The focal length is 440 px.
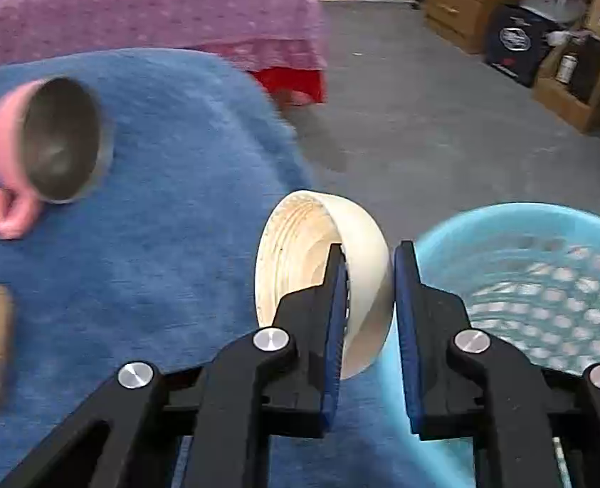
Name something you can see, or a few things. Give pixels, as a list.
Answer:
- tape roll [314, 266]

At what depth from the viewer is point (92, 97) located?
258 millimetres

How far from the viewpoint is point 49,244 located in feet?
0.765

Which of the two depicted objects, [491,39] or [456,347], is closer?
[456,347]

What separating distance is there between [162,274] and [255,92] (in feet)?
0.902

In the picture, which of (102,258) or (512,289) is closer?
(102,258)

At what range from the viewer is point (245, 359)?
78 mm

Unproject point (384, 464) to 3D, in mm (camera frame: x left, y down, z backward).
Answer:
(-32, 97, -171)

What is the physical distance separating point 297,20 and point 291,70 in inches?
5.20

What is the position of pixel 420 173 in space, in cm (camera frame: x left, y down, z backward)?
(-32.6, -18.8, -115.3)

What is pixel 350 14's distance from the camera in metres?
2.089

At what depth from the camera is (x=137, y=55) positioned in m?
0.380

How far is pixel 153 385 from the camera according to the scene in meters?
0.073

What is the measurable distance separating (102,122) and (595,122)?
5.616 ft

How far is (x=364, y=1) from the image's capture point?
230.8cm

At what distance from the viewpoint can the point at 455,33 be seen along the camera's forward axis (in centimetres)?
187.3

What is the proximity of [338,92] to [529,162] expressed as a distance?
0.685 metres

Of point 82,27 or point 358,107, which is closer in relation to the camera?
point 82,27
